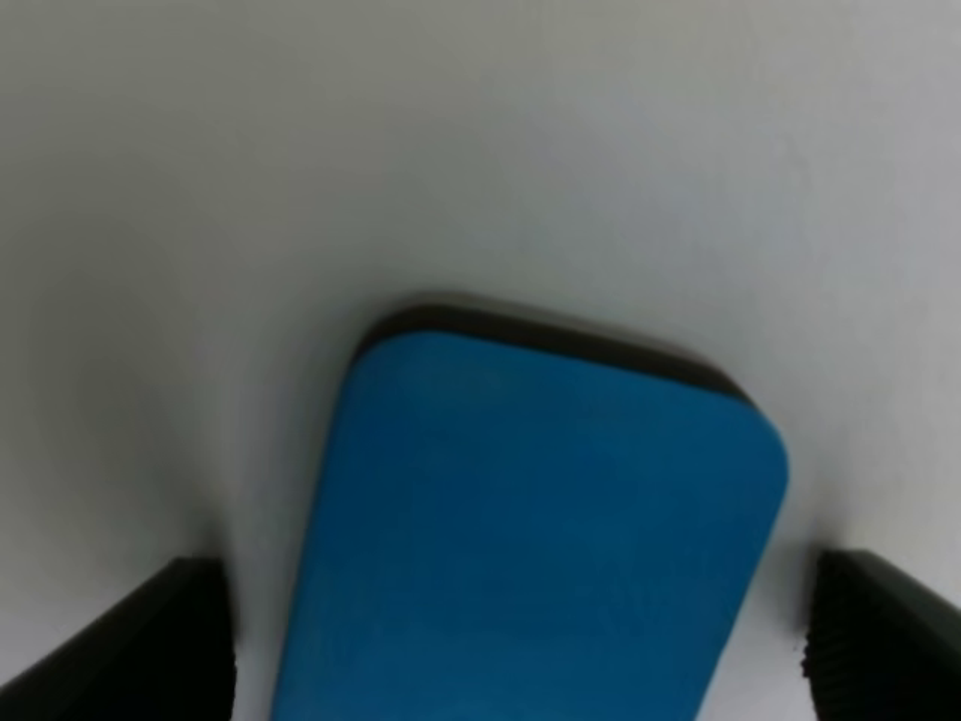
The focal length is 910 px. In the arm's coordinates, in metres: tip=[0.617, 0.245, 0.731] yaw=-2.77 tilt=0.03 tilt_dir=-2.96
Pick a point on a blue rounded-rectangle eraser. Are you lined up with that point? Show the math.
Blue rounded-rectangle eraser: pixel (545, 506)
Spot straight below the gripper: (513, 588)
Offset right in the image ≈ 0.003 m
Offset up in the image ≈ 0.019 m
Image right, in the arm's axes = (cos(yaw), sin(yaw)) = (cos(-2.77), sin(-2.77)) = (-0.932, -0.363)
Image up, in the arm's axes = (-sin(yaw), cos(yaw)) = (0.363, -0.932)
Move = offset right × image right + offset up × image up = 0.003 × (-0.932, -0.363) + 0.019 × (0.363, -0.932) = (0.004, -0.019) m
Goal = tip + move = (0.617, 0.245) + (0.004, -0.019) = (0.621, 0.226) m
Distance to move = √(0.004² + (-0.019)²) = 0.019 m
Lined up (within 0.02 m)? 0.019 < 0.02, so yes
